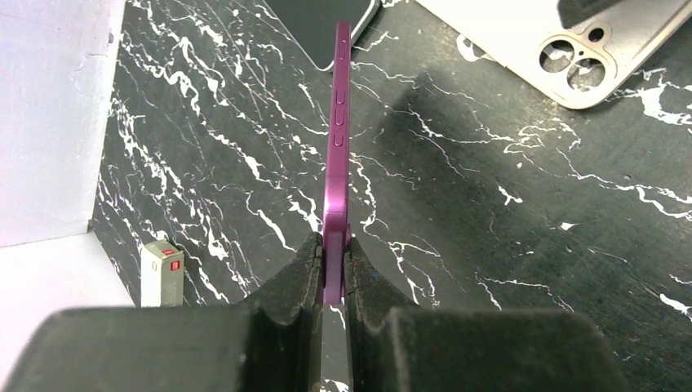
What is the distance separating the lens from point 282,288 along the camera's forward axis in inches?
3.46

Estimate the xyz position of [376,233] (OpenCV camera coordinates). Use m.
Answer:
(0.029, 0.027, 0.279)

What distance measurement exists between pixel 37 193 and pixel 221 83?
46.9cm

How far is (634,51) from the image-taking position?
17.1cm

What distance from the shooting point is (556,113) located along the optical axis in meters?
0.195

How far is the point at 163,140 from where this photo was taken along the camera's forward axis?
0.471 metres

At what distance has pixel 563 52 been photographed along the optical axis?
7.49 inches

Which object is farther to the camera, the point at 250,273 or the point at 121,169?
the point at 121,169

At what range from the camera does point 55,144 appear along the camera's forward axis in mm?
576

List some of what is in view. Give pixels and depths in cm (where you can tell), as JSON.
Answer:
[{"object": "purple phone", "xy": [337, 163], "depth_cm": 12.5}, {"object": "empty clear beige phone case", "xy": [522, 33]}]

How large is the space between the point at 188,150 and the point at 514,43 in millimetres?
371

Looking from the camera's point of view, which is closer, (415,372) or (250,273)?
(415,372)

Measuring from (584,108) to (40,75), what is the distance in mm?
665

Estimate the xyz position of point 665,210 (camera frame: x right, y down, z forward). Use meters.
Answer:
(0.161, 0.005, 0.172)

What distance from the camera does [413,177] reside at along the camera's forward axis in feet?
0.833

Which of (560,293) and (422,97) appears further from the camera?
(422,97)

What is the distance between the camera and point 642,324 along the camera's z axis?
0.598 feet

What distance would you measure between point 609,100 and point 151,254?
49.1cm
